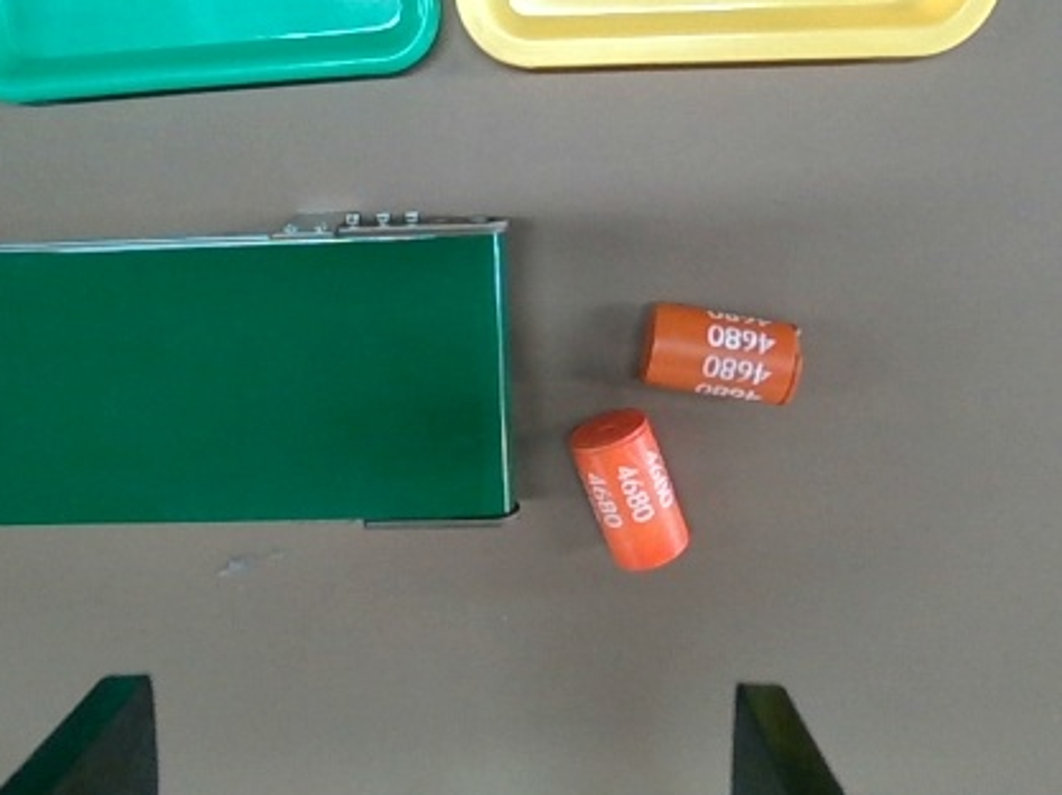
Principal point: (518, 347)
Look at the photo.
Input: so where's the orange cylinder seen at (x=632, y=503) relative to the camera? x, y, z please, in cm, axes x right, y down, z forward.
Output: (6.1, 8.3, 52.8)
